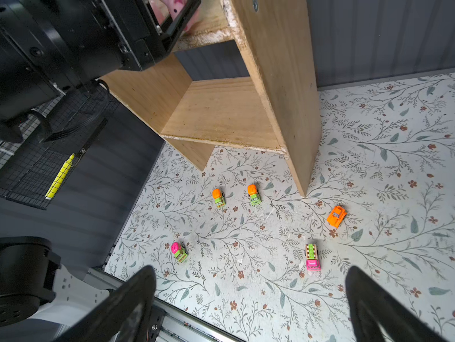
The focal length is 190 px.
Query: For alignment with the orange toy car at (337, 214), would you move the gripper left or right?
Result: Should be right.
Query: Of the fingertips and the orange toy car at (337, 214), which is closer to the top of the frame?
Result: The orange toy car at (337, 214) is closer to the top edge than the fingertips.
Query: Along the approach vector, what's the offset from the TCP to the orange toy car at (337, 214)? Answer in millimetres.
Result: The orange toy car at (337, 214): 284 millimetres.
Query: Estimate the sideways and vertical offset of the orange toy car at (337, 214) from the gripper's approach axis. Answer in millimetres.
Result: Shift 204 millimetres to the right and 203 millimetres down.
